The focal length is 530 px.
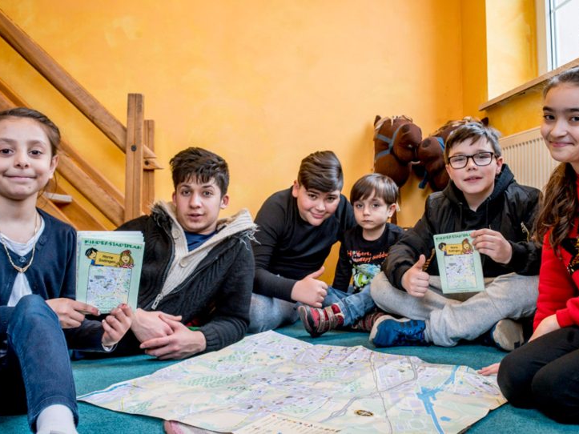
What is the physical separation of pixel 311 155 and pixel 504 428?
158cm

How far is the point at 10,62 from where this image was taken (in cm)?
309

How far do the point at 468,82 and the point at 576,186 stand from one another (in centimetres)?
219

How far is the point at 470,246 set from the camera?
162 centimetres

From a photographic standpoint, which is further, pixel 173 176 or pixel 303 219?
pixel 303 219

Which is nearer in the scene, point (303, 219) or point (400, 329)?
point (400, 329)

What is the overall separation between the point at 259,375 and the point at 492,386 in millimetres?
574

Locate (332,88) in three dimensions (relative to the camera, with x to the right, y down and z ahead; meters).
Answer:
(0.27, -0.80, 3.31)

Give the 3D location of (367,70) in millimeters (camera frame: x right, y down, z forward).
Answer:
(491, -918, 3328)

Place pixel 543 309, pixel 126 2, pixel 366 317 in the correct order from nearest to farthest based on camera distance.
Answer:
pixel 543 309 → pixel 366 317 → pixel 126 2

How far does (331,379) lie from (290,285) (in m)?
0.78

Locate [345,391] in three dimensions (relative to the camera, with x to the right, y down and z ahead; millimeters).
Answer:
(129, 401, 1226)

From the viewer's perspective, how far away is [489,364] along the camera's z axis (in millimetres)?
1529

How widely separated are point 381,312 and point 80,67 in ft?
7.41

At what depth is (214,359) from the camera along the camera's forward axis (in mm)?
1570

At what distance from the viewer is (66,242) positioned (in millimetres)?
1410

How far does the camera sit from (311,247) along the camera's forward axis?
249cm

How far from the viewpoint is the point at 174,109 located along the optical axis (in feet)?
10.5

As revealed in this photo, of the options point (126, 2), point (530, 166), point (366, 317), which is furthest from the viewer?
point (126, 2)

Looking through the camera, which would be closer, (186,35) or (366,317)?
(366,317)

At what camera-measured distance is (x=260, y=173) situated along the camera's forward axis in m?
3.25

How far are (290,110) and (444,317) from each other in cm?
185

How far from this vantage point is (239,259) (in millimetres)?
1819
